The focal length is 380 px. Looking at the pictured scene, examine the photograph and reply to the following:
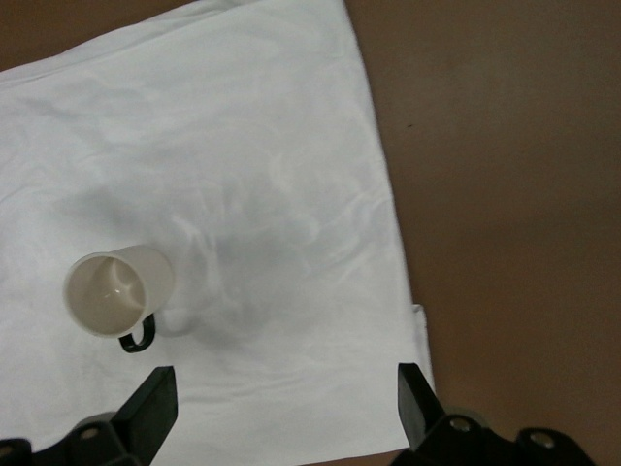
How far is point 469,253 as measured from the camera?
47.4cm

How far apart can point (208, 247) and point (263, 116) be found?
0.566 ft

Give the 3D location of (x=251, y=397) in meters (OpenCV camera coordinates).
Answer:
(-0.080, 0.212, 0.487)

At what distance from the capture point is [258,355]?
48.0cm

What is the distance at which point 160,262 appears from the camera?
1.481 feet

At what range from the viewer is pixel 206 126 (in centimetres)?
44.9

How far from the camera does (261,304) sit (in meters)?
0.47

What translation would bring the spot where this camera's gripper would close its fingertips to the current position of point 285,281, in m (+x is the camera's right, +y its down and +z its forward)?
(-0.023, -0.002, 0.308)

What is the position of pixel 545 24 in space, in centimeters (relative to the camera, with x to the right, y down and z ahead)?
(26.9, -24.2, 42.9)

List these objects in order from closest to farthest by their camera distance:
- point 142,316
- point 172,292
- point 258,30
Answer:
point 142,316 < point 258,30 < point 172,292

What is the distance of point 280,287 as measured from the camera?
472 mm

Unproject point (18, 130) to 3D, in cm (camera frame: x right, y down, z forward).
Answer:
(-35.9, -12.7, 45.4)

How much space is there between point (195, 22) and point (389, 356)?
46.5 cm

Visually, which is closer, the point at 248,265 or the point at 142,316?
the point at 142,316

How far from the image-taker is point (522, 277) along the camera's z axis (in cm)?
47.6

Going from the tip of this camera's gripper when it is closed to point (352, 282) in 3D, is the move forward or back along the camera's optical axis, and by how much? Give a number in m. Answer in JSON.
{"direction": "forward", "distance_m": 0.303}

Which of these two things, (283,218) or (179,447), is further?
(179,447)

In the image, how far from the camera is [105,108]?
0.45 meters

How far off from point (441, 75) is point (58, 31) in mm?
463

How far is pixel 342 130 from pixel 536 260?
29.4 cm

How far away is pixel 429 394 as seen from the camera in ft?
0.40

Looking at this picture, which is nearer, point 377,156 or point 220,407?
point 377,156

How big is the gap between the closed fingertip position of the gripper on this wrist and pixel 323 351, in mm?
328

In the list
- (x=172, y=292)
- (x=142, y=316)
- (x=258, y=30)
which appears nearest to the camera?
(x=142, y=316)

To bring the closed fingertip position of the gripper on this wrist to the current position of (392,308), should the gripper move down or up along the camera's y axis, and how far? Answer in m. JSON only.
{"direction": "down", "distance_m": 0.032}

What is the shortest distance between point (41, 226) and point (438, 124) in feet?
1.67

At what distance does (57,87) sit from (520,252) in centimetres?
60.4
